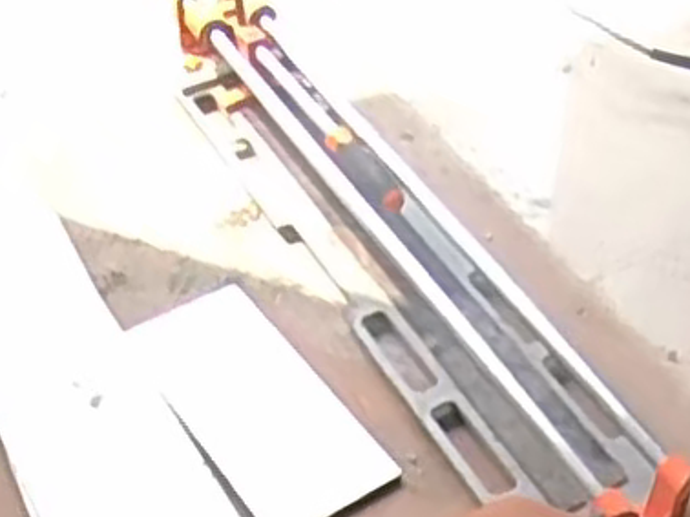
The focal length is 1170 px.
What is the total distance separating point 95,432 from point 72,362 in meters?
0.07

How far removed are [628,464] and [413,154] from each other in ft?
1.47

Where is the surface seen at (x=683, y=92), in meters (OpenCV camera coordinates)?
(0.365, -0.179, 1.241)

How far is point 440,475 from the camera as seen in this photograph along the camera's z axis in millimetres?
862

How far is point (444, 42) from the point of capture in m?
1.41

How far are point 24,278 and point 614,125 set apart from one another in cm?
66.0

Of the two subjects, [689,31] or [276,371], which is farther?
[689,31]

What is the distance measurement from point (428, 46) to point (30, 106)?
0.48 m

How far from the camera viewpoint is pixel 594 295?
3.306ft

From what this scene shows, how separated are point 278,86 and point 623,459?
1.581 feet

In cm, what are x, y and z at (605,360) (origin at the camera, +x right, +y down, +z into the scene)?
(21.7, 8.5, 96.1)

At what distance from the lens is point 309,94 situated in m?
1.10

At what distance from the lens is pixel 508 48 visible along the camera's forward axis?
1.34 meters

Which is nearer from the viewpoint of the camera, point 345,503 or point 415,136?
point 345,503

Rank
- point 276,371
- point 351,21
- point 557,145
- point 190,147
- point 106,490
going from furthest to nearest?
1. point 351,21
2. point 557,145
3. point 190,147
4. point 276,371
5. point 106,490

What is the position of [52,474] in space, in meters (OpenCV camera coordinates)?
(-0.214, 0.158, 0.867)

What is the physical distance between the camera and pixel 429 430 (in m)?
0.89

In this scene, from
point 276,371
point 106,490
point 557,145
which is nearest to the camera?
point 106,490

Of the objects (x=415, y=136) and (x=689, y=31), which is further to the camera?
(x=689, y=31)

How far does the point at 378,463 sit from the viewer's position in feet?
2.89

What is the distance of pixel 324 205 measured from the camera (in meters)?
1.06

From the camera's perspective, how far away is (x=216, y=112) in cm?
118.7

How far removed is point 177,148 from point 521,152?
0.42m
